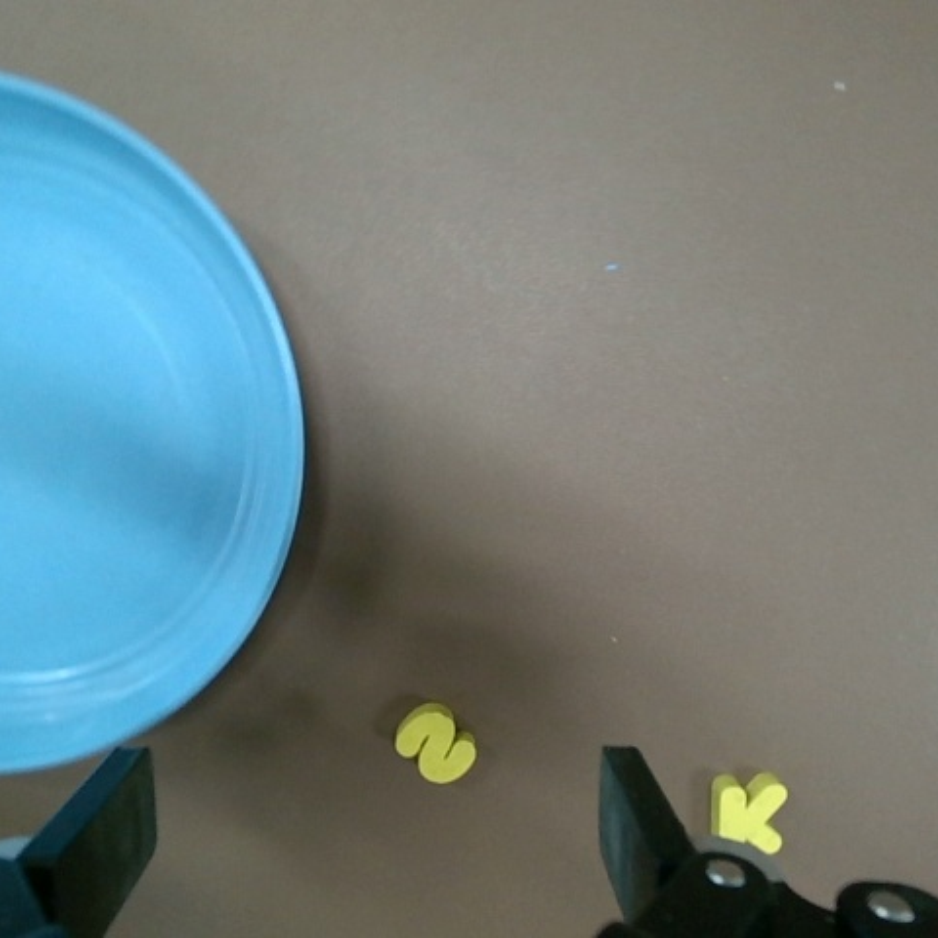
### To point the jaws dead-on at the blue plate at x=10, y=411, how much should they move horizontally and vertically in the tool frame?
left: 0.117 metres / up: 0.076 metres

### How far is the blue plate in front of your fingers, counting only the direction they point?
0.073 metres

